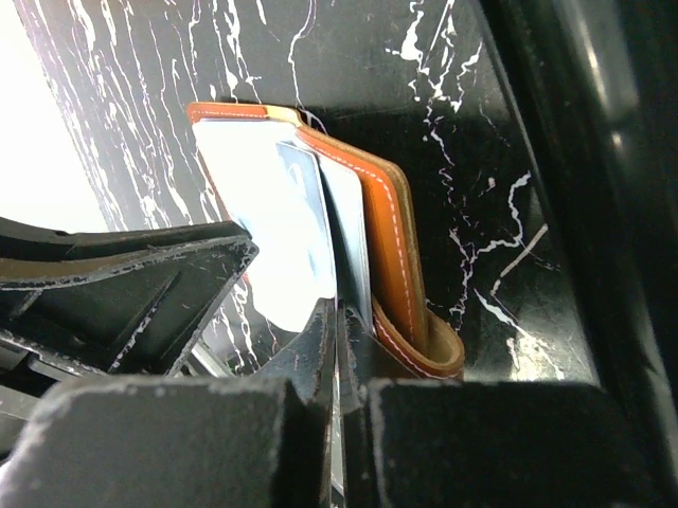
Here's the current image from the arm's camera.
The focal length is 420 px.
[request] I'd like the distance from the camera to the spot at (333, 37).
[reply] 12.3 cm
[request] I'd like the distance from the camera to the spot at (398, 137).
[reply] 12.1 cm
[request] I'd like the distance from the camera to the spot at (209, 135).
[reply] 18.4 cm
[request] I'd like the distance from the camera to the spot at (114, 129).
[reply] 33.9 cm
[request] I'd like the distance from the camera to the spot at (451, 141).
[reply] 10.8 cm
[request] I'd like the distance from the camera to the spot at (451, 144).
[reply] 10.8 cm
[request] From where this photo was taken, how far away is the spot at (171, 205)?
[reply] 31.2 cm
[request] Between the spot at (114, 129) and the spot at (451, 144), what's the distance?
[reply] 32.5 cm
